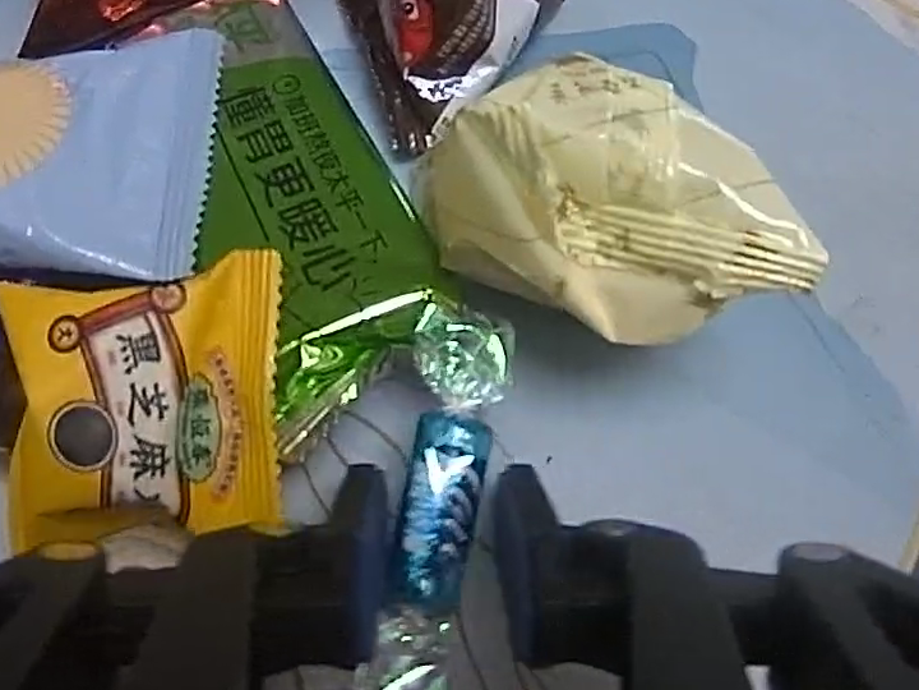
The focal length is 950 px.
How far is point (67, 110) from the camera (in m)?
0.19
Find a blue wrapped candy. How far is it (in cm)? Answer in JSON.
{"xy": [443, 501], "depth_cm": 13.5}
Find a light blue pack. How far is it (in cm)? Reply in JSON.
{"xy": [41, 162], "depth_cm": 17.9}
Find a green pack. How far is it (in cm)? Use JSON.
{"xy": [309, 175], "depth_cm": 18.9}
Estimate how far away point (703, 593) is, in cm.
8.2
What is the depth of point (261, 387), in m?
0.16
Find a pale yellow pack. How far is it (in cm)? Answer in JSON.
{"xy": [615, 201], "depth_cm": 14.8}
